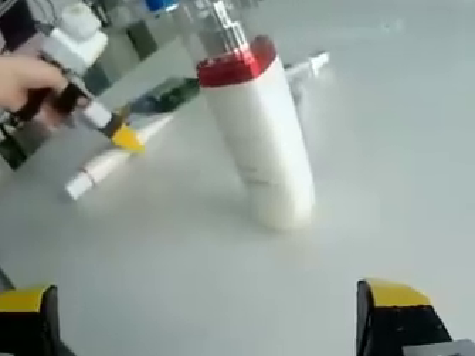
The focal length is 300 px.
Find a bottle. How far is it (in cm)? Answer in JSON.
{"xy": [243, 81], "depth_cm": 14.4}
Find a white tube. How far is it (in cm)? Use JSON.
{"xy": [101, 166], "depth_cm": 36.7}
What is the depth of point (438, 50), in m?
0.308
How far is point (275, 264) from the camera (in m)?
0.190
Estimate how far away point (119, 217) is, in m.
0.303
